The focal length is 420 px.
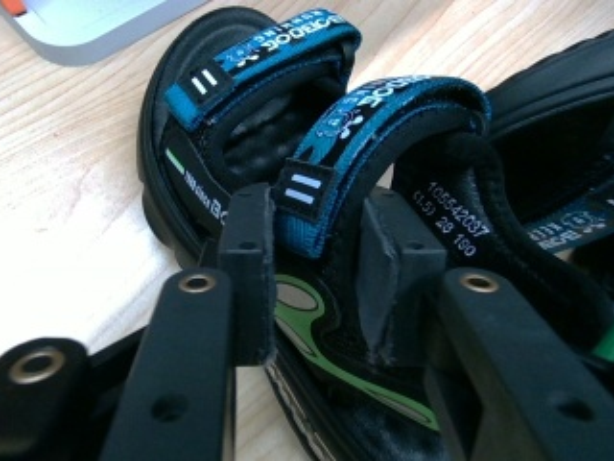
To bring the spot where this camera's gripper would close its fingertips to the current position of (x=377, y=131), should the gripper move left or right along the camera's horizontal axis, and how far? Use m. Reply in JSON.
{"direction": "right", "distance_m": 0.018}

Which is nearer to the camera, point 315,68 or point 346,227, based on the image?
point 346,227

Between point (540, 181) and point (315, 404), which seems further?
point (540, 181)

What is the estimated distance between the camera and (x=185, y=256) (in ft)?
0.45

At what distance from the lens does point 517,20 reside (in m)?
0.25

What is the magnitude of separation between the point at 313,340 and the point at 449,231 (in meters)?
0.05

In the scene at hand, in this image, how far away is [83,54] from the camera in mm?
185

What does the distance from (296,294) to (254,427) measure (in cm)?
6.7

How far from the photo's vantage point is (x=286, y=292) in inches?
4.19

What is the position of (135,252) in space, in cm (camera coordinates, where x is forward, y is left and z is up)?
(16.0, 6.7, -0.9)

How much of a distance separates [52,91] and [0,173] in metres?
0.04

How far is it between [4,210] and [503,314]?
17.6cm

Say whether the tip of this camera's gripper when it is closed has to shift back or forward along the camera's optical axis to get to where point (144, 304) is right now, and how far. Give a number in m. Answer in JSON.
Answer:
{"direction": "forward", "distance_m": 0.045}

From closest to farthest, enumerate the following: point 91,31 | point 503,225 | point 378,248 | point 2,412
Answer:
1. point 2,412
2. point 378,248
3. point 503,225
4. point 91,31

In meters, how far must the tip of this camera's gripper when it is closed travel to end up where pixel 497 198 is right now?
0.05

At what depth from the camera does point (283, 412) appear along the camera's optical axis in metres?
0.15

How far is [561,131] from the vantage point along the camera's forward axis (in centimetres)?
13.2

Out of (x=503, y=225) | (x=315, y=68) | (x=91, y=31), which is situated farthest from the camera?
(x=91, y=31)

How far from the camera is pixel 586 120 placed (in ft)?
0.41

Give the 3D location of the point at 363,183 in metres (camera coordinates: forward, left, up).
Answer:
(0.099, -0.013, 0.011)

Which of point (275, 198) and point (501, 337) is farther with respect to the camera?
point (275, 198)

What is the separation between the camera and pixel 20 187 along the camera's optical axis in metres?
0.16

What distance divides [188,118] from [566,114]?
0.11 m

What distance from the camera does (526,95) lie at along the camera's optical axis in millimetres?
124

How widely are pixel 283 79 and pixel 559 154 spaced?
0.09 m

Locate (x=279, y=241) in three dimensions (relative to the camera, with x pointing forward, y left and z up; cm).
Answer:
(10.3, 0.7, -0.3)

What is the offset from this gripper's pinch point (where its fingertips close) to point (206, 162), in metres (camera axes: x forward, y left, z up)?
(0.017, 0.029, 0.016)
